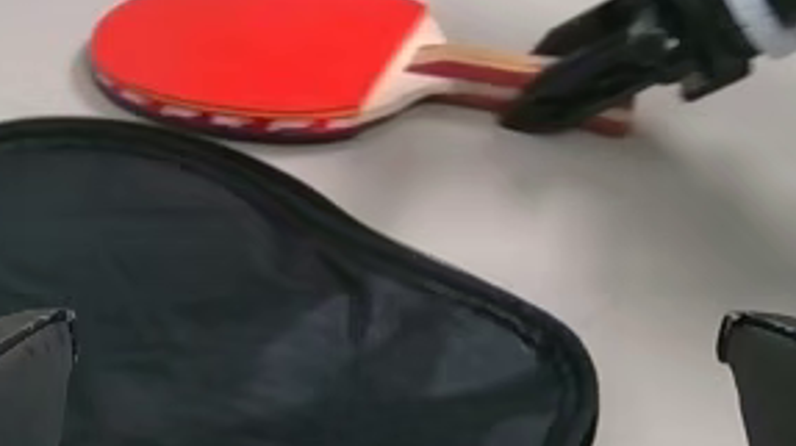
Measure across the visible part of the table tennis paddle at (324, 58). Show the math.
True span: about 20.5 cm
Edges: (90, 58), (536, 58)
Apparent span = 536 - 90 = 446 px
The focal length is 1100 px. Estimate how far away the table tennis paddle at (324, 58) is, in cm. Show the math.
Depth = focal length * true span / apparent span = 1100 * 20.5 / 446 = 50.6 cm
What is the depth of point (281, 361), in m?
0.348
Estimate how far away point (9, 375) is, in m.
0.085
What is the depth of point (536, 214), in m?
0.431
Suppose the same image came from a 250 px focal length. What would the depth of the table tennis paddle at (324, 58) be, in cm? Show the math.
Depth = focal length * true span / apparent span = 250 * 20.5 / 446 = 11.5 cm
